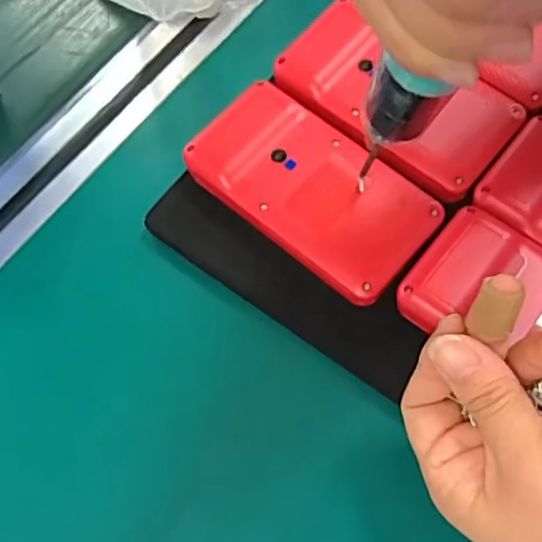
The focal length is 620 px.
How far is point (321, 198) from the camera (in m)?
0.288
